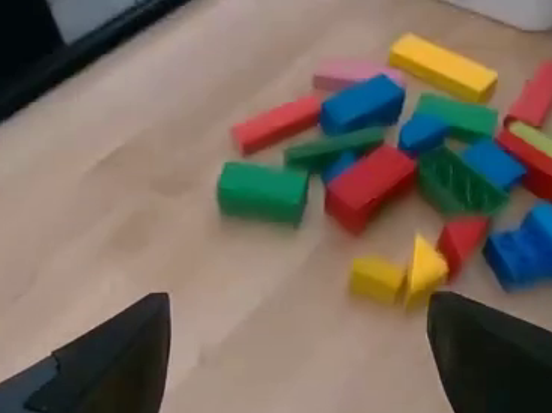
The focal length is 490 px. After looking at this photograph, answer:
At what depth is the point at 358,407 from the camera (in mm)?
272

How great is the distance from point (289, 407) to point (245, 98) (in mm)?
260

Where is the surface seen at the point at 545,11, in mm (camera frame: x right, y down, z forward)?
(233, -169, 443)

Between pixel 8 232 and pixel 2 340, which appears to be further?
pixel 8 232

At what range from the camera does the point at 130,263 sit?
0.33m

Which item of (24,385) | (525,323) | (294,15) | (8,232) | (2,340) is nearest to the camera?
(24,385)

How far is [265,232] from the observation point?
0.34 m

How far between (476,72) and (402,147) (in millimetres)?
117

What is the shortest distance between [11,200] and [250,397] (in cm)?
24.1

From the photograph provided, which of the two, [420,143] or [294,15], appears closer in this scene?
[420,143]

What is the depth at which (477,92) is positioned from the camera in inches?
15.80

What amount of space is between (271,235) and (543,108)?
0.23m

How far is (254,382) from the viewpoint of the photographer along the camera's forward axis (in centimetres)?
28.1

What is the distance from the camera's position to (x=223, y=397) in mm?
277

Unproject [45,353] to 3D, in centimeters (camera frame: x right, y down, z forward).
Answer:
(-14.6, 9.3, 29.5)

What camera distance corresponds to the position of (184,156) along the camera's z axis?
387 mm

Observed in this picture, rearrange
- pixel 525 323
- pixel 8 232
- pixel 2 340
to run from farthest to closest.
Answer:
1. pixel 8 232
2. pixel 2 340
3. pixel 525 323

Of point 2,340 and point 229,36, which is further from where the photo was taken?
point 229,36

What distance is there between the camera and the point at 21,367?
0.950 feet

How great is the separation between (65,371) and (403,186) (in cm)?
30.4

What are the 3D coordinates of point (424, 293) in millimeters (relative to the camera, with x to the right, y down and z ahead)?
(89, 53, 295)

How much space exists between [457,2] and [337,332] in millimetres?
359

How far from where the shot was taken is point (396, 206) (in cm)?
35.3
